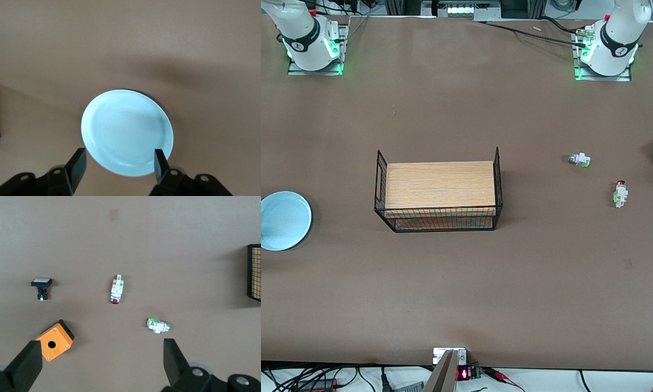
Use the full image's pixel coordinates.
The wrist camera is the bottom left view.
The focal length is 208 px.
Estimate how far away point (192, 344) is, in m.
0.635
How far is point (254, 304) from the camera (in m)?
0.622
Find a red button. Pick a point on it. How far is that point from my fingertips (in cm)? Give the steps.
Where the fingertips would meet: pixel (103, 344), depth: about 16.4 cm
Red button: pixel (116, 289), depth: about 57.6 cm
Forward = object depth - fingertip depth = 57.6 - 16.4 = 41.2 cm
Right of the fingertips: about 0.9 cm
Down from the fingertips: about 0.3 cm
Straight-line distance = sqrt(forward^2 + right^2 + down^2) = sqrt(41.2^2 + 0.9^2 + 0.3^2) = 41.2 cm
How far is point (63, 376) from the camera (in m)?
0.643
